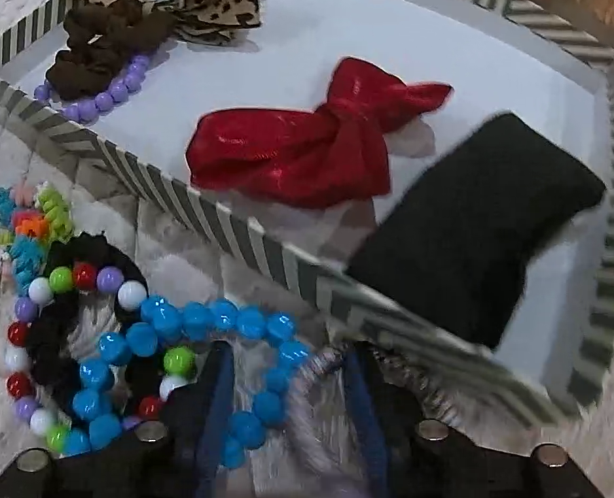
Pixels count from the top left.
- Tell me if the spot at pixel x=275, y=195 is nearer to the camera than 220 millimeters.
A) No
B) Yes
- B)
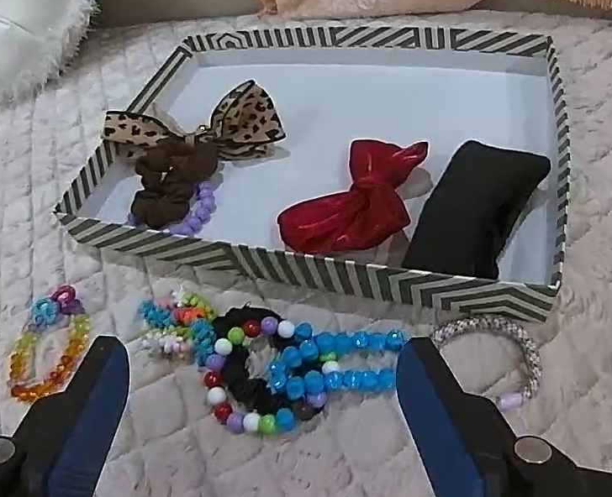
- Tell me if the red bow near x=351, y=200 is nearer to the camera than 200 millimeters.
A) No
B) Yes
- A)
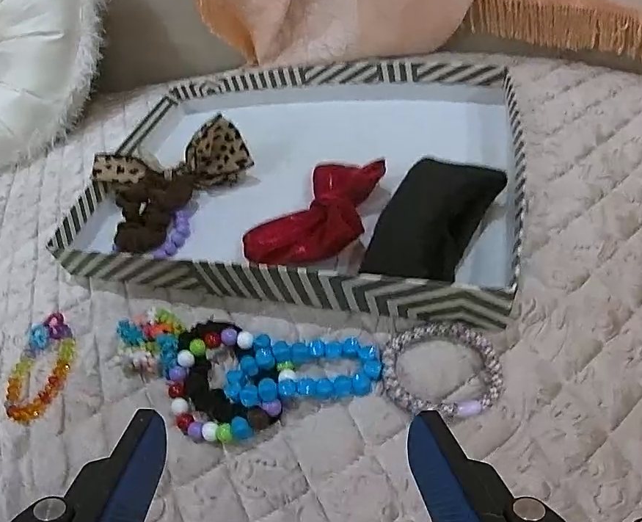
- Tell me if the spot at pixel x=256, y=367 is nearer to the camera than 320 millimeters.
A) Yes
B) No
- A)
